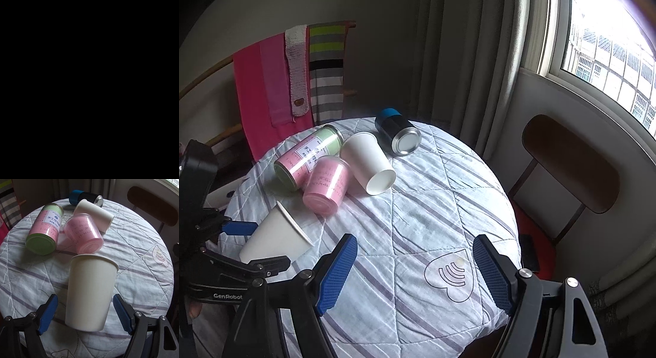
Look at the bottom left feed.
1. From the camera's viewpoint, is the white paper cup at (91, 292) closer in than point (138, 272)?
yes
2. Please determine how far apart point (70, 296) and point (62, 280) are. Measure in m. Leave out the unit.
0.063
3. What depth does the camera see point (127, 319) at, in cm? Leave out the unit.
7.0
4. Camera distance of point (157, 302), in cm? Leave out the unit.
15.0
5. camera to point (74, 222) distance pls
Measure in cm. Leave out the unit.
16.1
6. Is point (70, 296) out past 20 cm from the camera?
no
